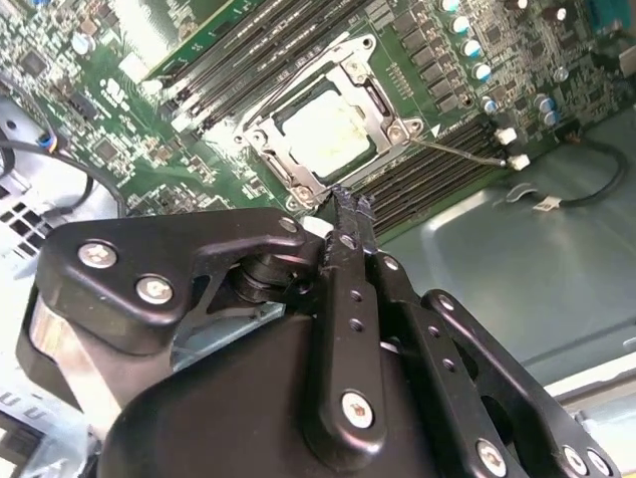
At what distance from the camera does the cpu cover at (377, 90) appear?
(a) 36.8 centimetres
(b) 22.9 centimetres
b
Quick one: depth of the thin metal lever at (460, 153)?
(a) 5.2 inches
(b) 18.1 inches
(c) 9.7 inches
c
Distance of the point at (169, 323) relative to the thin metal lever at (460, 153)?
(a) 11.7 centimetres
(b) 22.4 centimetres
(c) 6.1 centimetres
b
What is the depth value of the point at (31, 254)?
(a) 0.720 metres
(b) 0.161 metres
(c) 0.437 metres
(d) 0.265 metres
d
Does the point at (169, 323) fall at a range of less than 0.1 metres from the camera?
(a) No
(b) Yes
b
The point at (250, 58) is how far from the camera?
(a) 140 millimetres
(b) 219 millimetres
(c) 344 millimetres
b
